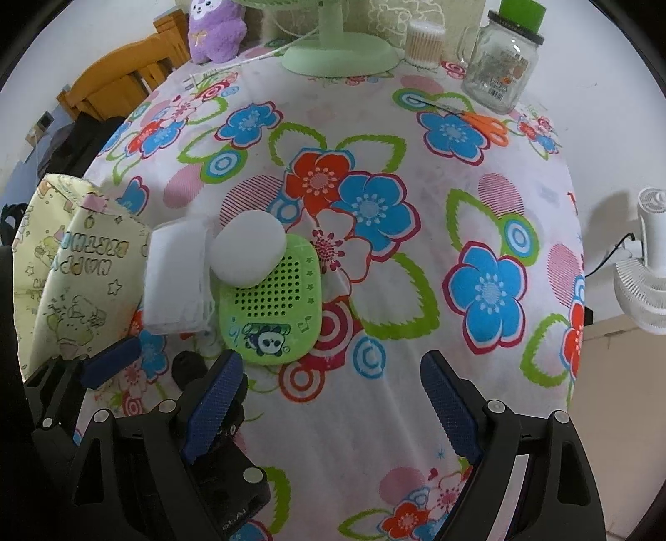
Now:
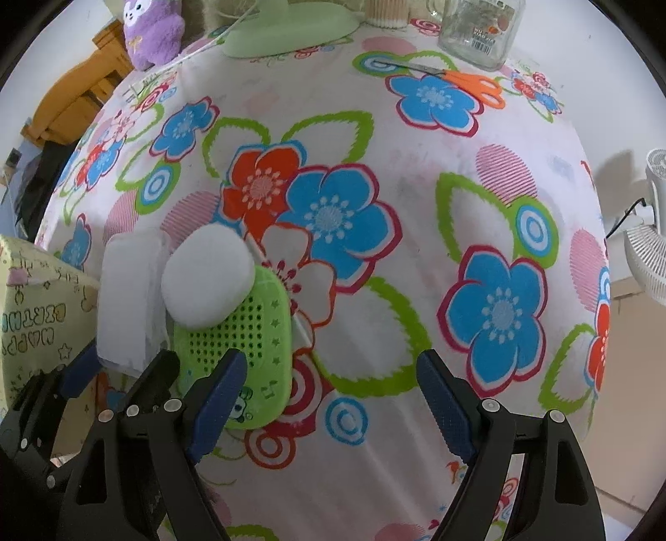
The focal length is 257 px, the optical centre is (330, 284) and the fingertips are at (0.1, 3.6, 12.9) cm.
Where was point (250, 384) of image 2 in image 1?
[289, 321]
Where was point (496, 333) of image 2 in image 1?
[485, 305]
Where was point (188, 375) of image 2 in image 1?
[232, 321]
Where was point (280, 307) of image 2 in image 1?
[313, 262]
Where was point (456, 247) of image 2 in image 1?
[458, 240]
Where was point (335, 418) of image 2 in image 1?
[361, 354]
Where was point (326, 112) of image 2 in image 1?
[371, 133]
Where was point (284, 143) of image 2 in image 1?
[338, 151]
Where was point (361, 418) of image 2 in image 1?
[381, 356]
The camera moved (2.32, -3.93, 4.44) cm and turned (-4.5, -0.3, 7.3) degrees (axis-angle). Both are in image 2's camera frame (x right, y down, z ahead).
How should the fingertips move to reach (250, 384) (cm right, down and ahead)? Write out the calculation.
Match in image 1: (289, 321)
Lens distortion: too large to triangulate
Depth by eye ≈ 12.0 cm
Right of the camera ≈ -4.1 cm
Down from the camera ≈ 5.1 cm
From the fingertips = (right, down, depth) - fingertips = (-4.1, 5.1, 12.0) - (0.1, 3.6, 12.9) = (-4.2, 1.5, -0.9) cm
Between the fingers? maybe
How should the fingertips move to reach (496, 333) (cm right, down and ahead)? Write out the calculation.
Match in image 1: (485, 305)
Lens distortion: too large to triangulate
Depth by eye ≈ 12.0 cm
Right of the camera ≈ 9.2 cm
Down from the camera ≈ 2.7 cm
From the fingertips = (right, down, depth) - fingertips = (9.2, 2.7, 12.0) - (0.1, 3.6, 12.9) = (9.1, -0.9, -0.9) cm
Between the fingers? no
